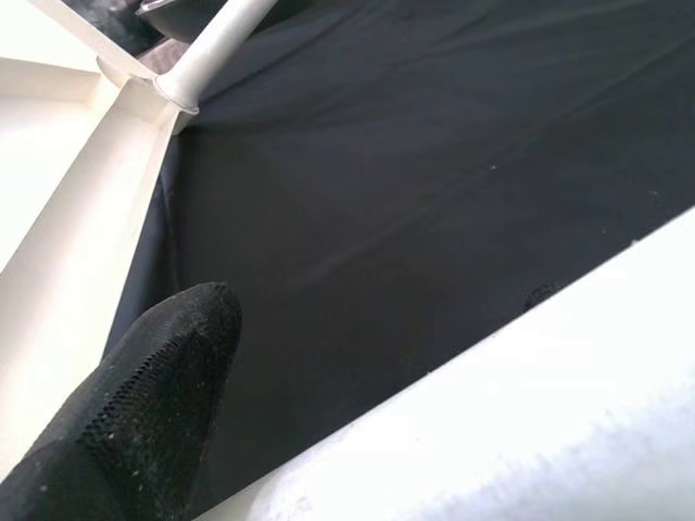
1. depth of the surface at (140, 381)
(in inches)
Approx. 2.5 in.
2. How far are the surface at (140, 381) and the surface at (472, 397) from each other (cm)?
Approx. 4.9 cm.
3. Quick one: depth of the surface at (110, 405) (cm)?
Approx. 6.0 cm.
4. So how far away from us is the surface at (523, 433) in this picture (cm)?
Approx. 6.1 cm.
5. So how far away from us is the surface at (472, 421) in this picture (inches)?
Approx. 2.5 in.
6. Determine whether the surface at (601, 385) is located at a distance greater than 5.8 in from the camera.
No.
